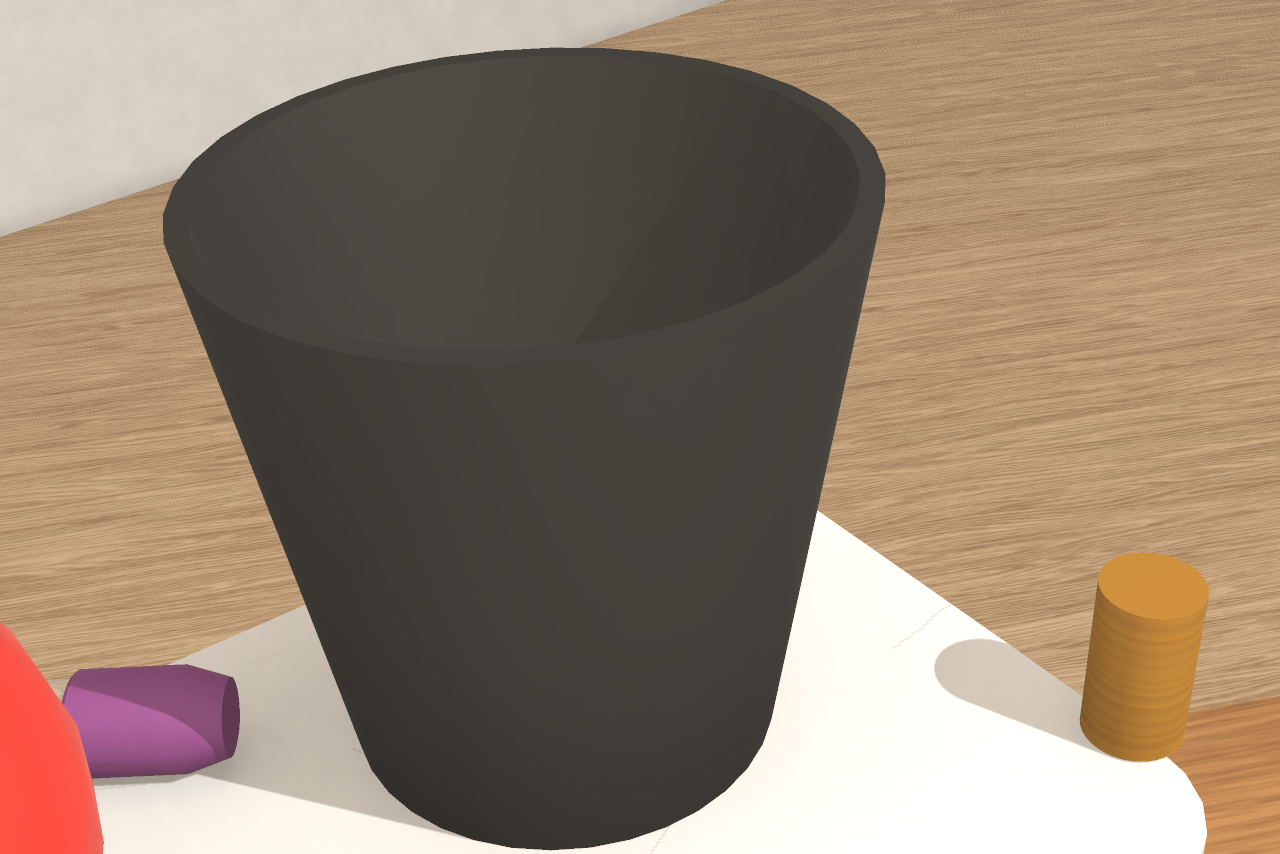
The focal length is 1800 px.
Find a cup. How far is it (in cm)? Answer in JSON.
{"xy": [546, 496], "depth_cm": 19.3}
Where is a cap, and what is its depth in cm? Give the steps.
Location: (1143, 655)
Opposite edges: (1128, 760), (1158, 554)
Size in the image = sqrt((1158 - 1128)^2 + (760 - 554)^2) = 208 px
Actual size: about 2.9 cm
Distance = focal length * actual size / size in the image = 1800 * 2.9 / 208 = 25.1 cm
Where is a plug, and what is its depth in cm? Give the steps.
Location: (152, 718)
Opposite edges: (141, 666), (146, 775)
Size in the image = sqrt((146 - 141)^2 + (775 - 666)^2) = 109 px
Actual size: about 1.5 cm
Distance = focal length * actual size / size in the image = 1800 * 1.5 / 109 = 24.8 cm
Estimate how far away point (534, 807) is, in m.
0.230
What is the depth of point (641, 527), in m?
0.199
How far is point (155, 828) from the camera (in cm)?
24.2
